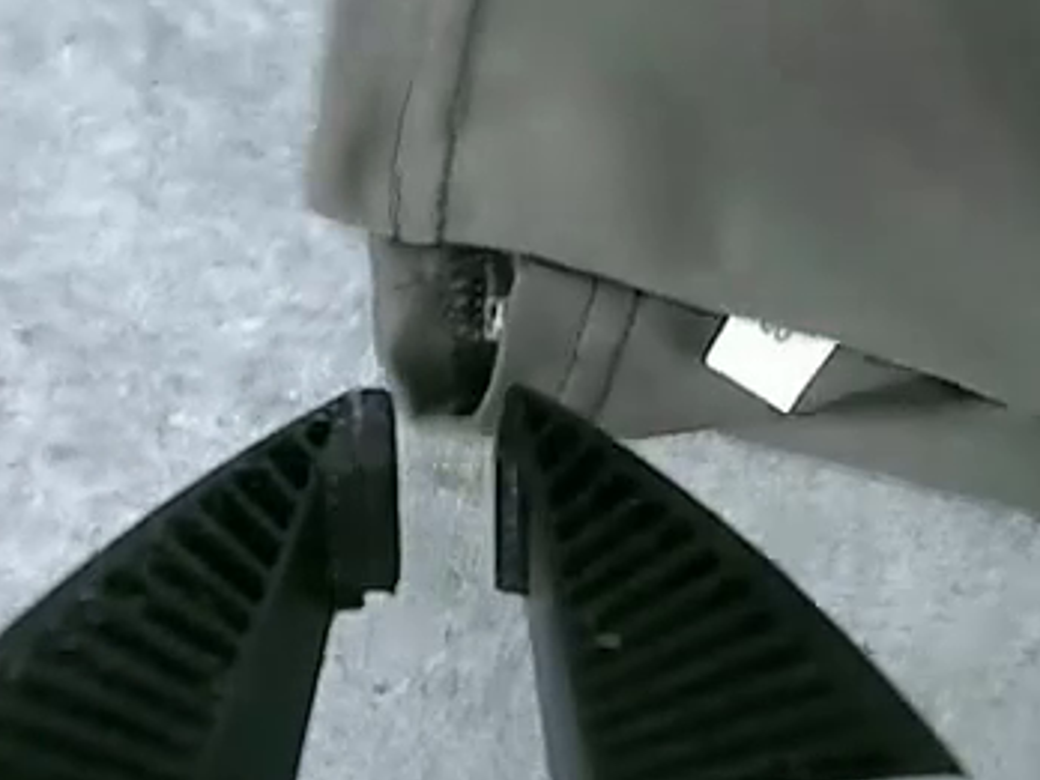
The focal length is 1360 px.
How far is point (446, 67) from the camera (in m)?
0.184
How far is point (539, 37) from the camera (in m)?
0.185
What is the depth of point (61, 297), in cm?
20.1
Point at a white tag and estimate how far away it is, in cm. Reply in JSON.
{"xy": [769, 360], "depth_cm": 20.4}
